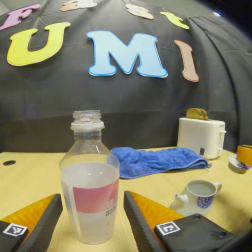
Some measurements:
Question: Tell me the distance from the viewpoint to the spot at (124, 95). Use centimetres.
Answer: 51

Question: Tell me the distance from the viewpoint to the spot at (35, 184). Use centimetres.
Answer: 25

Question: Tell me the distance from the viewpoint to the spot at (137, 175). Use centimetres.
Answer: 34

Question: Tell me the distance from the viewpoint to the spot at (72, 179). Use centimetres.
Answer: 9

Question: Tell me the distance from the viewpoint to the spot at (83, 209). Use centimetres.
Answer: 9

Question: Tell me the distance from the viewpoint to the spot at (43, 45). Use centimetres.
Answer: 39

